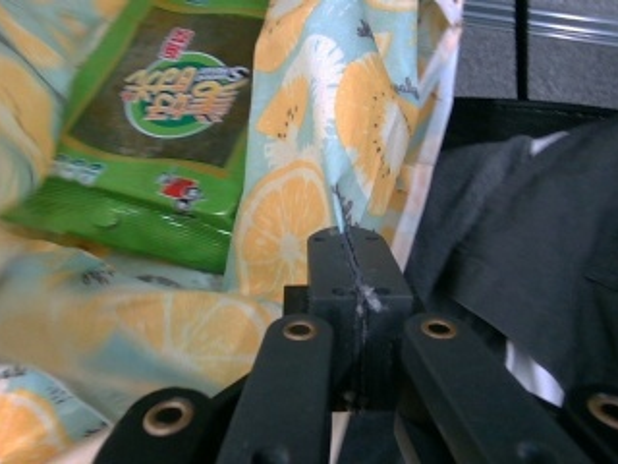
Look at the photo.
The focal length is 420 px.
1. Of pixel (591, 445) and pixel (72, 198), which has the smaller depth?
Pixel (591, 445).
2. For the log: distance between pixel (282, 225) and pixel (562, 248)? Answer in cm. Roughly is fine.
17 centimetres.
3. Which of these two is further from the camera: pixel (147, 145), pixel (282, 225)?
Pixel (147, 145).
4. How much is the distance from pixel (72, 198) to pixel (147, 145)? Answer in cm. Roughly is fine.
4 centimetres.
